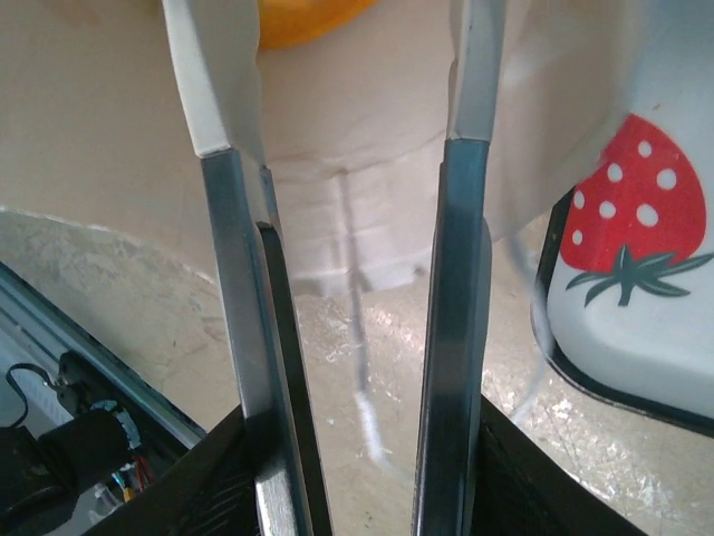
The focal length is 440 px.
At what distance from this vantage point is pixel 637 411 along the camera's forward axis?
0.649 feet

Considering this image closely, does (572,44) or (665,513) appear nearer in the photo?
(572,44)

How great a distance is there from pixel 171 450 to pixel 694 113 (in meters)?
0.446

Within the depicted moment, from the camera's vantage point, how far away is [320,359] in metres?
0.299

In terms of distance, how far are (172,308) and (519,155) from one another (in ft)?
0.951

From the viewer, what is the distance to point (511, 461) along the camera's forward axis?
6.4 centimetres

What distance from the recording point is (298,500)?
0.077 m

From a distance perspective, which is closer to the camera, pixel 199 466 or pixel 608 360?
pixel 199 466

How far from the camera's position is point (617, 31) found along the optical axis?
181 mm

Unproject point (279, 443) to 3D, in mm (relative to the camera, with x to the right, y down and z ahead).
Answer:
(-14, 31, 77)

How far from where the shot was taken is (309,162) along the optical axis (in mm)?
254

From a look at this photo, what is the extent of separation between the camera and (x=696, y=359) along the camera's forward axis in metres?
0.194

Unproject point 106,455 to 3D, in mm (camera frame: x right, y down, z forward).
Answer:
(-220, 166, 379)

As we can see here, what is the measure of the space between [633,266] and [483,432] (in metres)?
0.165

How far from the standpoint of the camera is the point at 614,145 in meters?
0.191

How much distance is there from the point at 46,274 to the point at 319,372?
1.085 feet

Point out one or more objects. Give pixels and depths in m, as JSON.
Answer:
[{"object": "white strawberry-print tray", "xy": [640, 279], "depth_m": 0.198}]

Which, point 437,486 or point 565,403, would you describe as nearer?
point 437,486
